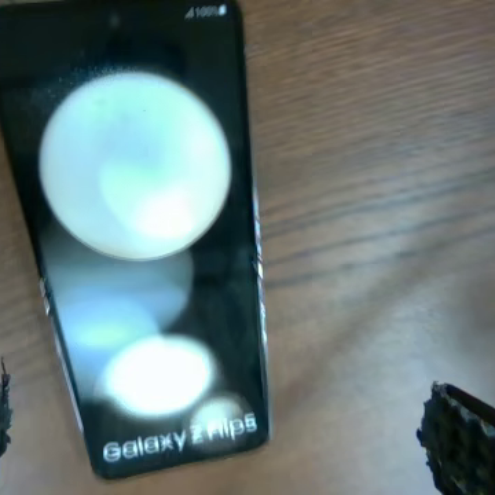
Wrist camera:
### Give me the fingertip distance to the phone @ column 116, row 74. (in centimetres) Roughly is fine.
10 centimetres

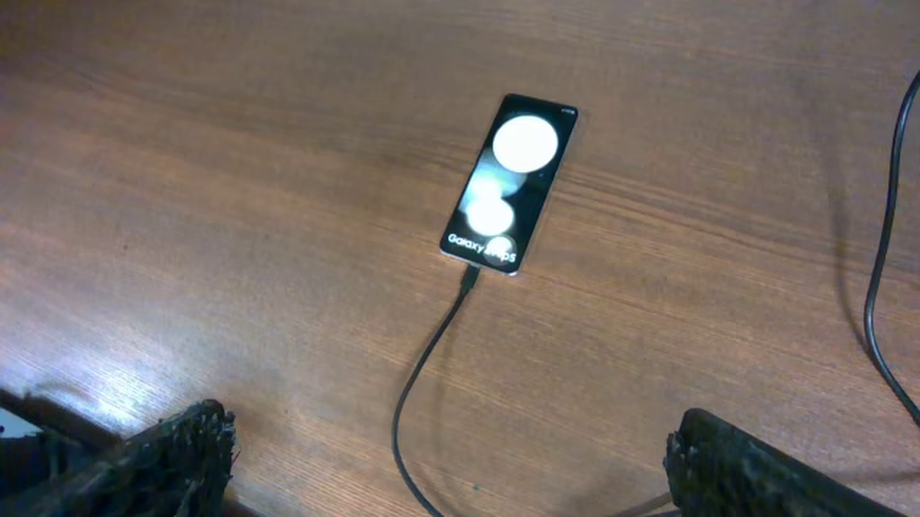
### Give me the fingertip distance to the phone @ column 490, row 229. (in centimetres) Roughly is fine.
31 centimetres

